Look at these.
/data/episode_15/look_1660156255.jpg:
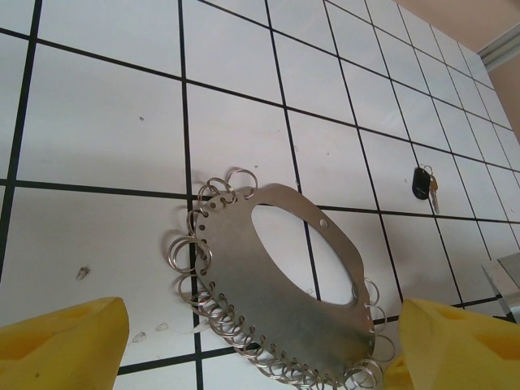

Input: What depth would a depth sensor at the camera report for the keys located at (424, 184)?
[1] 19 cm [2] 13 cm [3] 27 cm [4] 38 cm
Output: [4] 38 cm
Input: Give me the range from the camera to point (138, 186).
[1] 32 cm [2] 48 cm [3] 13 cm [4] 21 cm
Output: [4] 21 cm
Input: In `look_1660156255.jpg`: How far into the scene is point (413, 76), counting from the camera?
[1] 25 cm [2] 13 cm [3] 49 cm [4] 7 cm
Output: [3] 49 cm
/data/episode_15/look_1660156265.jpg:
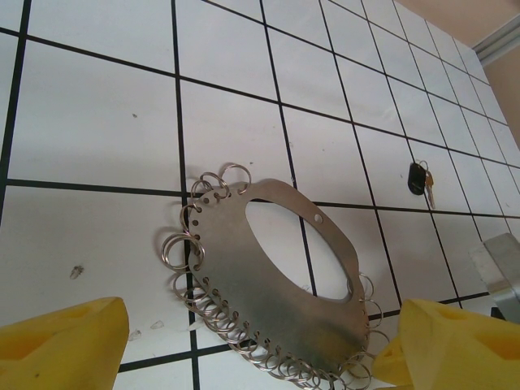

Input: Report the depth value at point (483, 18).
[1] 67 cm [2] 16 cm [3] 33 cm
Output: [1] 67 cm
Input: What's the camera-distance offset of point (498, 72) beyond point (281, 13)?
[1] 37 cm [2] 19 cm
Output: [1] 37 cm
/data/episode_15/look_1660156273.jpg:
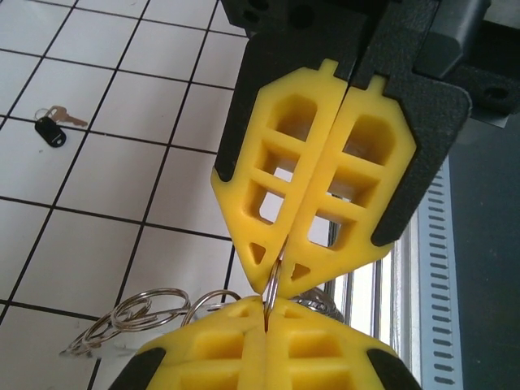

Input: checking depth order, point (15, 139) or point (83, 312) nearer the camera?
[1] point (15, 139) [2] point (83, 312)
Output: [2] point (83, 312)
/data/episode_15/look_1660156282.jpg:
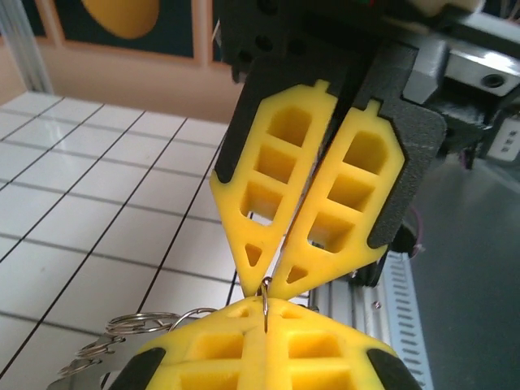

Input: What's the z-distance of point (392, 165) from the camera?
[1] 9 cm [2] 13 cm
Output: [1] 9 cm
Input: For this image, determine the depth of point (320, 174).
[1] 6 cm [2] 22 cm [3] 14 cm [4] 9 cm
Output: [4] 9 cm
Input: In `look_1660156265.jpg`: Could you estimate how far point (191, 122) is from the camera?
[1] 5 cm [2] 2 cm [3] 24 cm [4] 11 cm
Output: [3] 24 cm
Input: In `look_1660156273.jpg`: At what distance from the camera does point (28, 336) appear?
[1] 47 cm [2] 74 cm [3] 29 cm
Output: [3] 29 cm
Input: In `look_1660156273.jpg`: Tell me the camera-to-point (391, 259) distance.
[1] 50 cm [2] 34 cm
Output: [2] 34 cm
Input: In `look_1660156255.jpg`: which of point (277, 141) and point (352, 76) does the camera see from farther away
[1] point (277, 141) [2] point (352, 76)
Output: [2] point (352, 76)
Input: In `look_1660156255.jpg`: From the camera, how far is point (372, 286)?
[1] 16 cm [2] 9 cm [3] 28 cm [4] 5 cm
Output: [3] 28 cm
